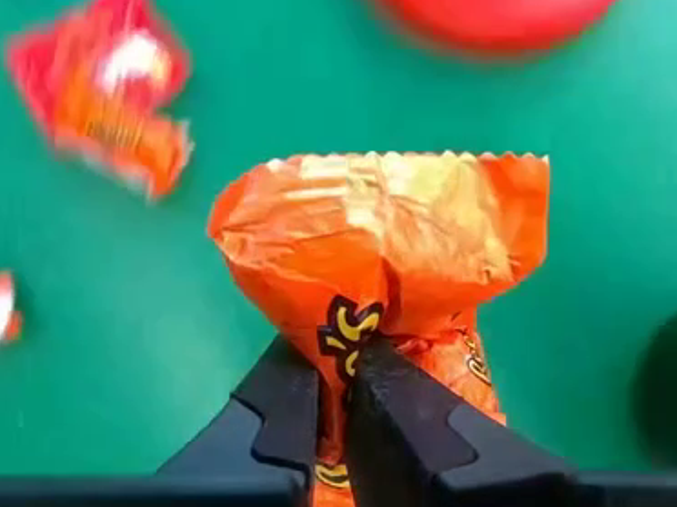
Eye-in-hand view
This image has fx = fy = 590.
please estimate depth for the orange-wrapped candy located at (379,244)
It's 90 millimeters away.
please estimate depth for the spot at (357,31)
It's 306 millimeters away.
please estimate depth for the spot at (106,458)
It's 274 millimeters away.
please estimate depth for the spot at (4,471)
It's 272 millimeters away.
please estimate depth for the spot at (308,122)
It's 299 millimeters away.
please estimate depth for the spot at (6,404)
It's 276 millimeters away.
